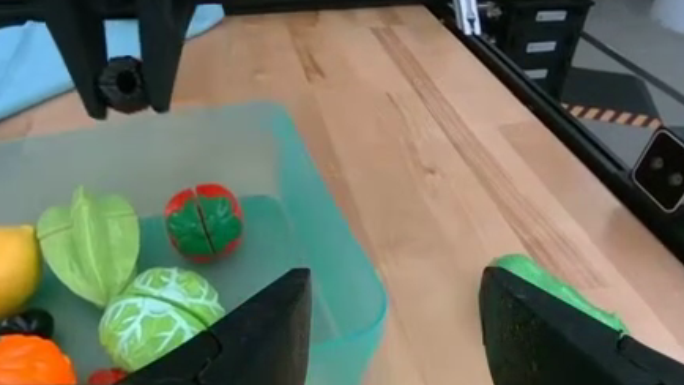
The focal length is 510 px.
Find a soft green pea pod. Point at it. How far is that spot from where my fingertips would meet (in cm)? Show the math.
Where the fingertips would meet: at (400, 295), depth ≈ 11.0 cm
Soft green pea pod: at (87, 231), depth ≈ 26.2 cm
Forward = object depth − fingertip depth = 26.2 − 11.0 = 15.2 cm
Right of the fingertips ≈ -14.7 cm
Down from the fingertips ≈ -0.6 cm
Straight-line distance = √(forward² + right² + down²) = √(15.2² + (-14.7)² + (-0.6)²) = 21.2 cm
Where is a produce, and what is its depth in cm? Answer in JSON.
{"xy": [167, 308], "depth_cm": 22.3}
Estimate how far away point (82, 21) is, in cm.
20.7
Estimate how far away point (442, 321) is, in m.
0.272
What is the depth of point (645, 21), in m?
3.207
